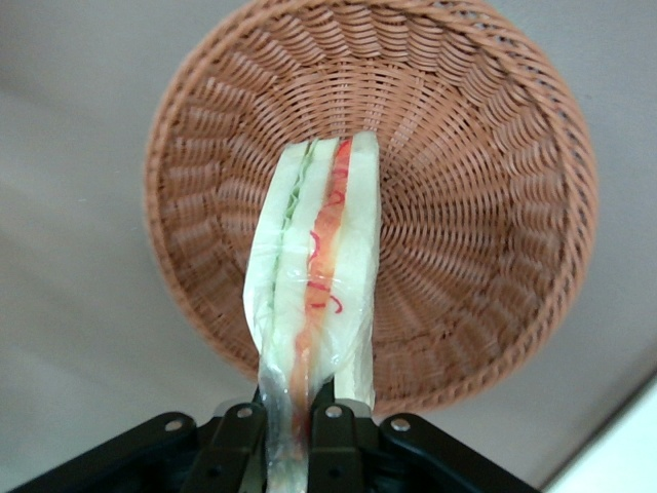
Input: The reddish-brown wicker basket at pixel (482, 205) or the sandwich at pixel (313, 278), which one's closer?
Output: sandwich
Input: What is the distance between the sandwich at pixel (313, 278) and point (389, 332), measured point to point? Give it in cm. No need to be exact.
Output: 20
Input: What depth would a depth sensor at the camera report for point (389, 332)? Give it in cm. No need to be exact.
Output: 33
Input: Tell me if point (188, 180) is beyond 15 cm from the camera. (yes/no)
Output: yes
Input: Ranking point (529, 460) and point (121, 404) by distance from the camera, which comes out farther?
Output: point (121, 404)
